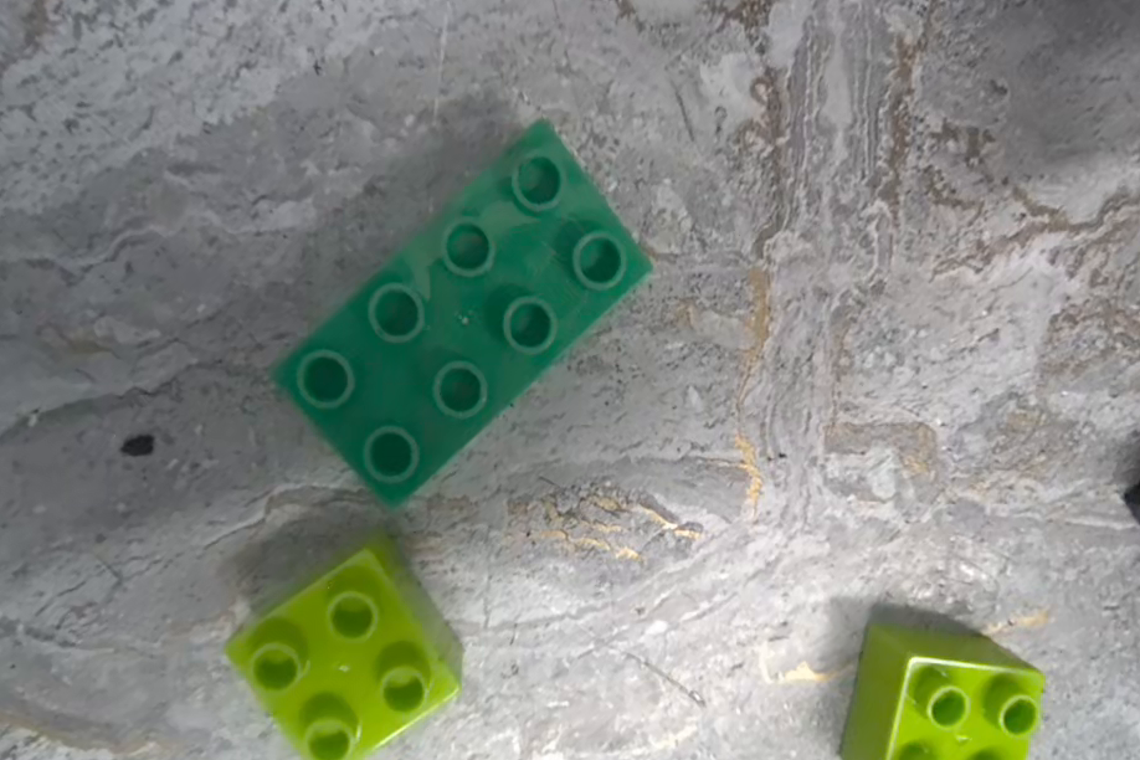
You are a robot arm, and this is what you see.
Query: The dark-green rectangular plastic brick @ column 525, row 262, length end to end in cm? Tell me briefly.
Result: Approximately 6.0 centimetres.
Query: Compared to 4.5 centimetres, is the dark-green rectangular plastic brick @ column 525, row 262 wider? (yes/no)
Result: no
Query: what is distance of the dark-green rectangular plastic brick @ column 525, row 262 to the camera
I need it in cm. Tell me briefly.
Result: About 14.4 centimetres from the camera.
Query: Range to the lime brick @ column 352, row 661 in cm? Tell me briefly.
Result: Its depth is about 15.0 centimetres.
